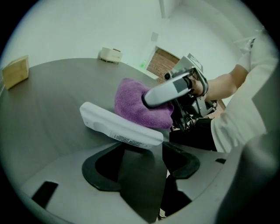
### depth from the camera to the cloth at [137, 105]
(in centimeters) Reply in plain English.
The cloth at [137, 105] appears at a camera distance of 9.9 cm.

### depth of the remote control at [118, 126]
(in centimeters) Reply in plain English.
The remote control at [118, 126] appears at a camera distance of 8.1 cm.

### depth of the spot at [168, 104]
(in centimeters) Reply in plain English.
The spot at [168, 104] appears at a camera distance of 12.3 cm.

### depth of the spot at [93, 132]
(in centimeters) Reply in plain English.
The spot at [93, 132] appears at a camera distance of 9.5 cm.

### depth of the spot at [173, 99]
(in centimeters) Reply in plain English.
The spot at [173, 99] appears at a camera distance of 10.7 cm.

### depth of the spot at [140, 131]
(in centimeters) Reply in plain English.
The spot at [140, 131] appears at a camera distance of 9.2 cm.

